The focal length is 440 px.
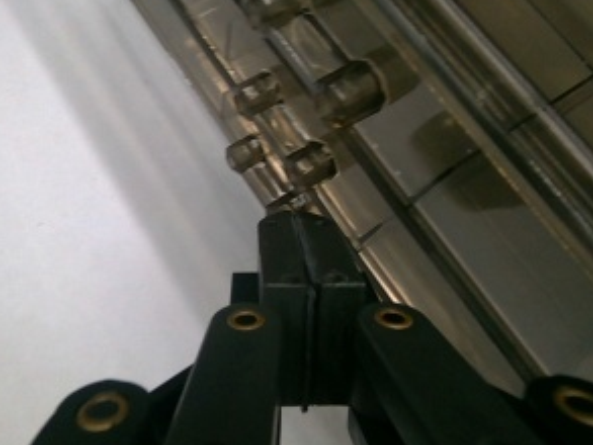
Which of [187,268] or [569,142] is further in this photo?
[187,268]

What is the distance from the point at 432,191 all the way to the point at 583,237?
0.097ft

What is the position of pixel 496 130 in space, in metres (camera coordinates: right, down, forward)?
(0.030, -0.014, 0.070)

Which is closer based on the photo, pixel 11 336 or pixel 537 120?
pixel 537 120

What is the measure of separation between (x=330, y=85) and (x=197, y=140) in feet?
0.327

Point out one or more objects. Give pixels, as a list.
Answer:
- small clear drawer knob (310,162)

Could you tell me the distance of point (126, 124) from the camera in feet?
0.554

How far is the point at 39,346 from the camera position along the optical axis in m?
0.139

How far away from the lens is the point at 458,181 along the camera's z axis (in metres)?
0.085

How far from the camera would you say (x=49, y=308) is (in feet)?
0.470

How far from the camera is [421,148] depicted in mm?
88

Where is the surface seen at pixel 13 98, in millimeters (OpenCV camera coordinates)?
(-112, -49, 163)

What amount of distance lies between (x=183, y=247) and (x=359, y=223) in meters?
0.079

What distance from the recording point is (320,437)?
149mm

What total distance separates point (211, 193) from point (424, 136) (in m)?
0.099

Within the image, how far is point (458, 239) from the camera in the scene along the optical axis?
9.3 centimetres

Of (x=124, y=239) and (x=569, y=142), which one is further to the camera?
(x=124, y=239)

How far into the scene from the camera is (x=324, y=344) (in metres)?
0.078
